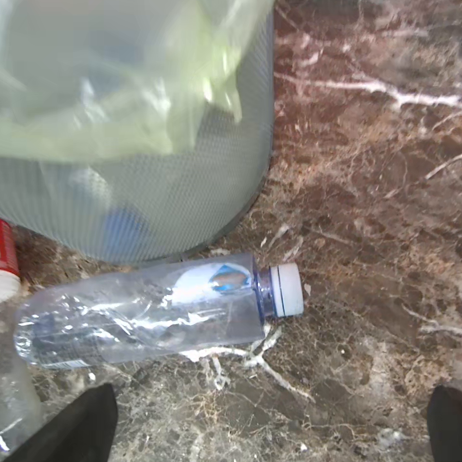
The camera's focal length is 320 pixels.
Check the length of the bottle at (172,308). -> Somewhere around 18.0 centimeters.
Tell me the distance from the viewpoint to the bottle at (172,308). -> Around 19.7 centimeters.
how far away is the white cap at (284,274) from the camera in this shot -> It's about 20.9 centimeters away.
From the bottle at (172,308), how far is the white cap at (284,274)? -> Close to 7.2 centimeters.
